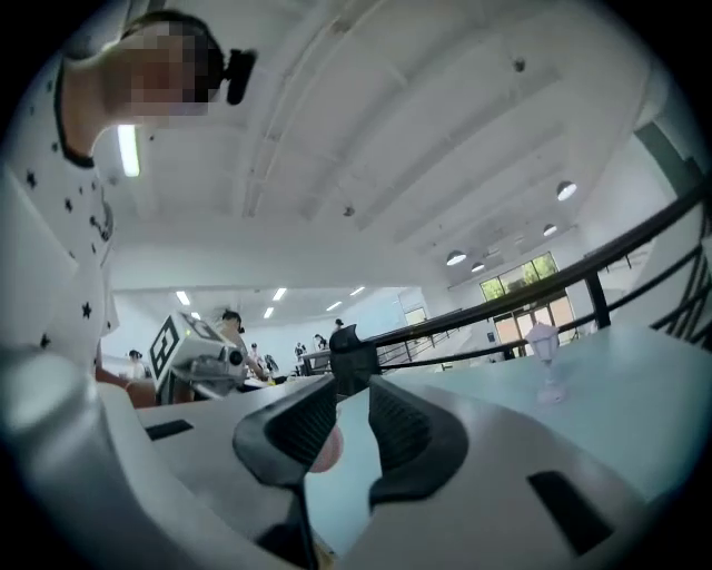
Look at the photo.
Operator: Not the pixel distance, the real one: how far is the spot at pixel (467, 356) from the spot at pixel (239, 383)?
a) 0.98 m
b) 1.73 m
Robot: a
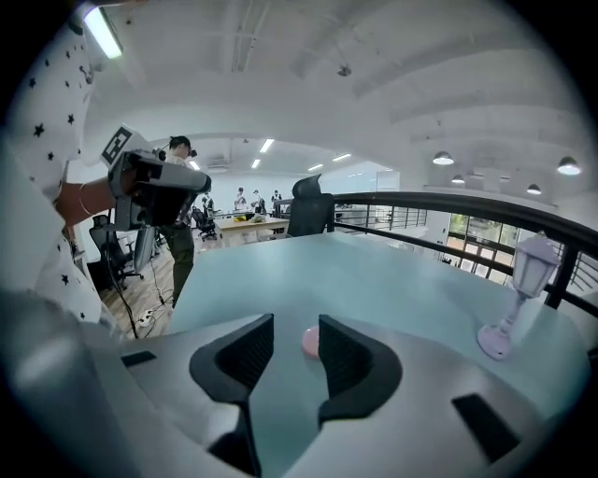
Operator: Not the pixel distance, the real one: how far is the spot at pixel (415, 288) from the spot at pixel (203, 284)?
a) 2.56 m
b) 0.91 m
c) 0.54 m
d) 1.53 m
Robot: c
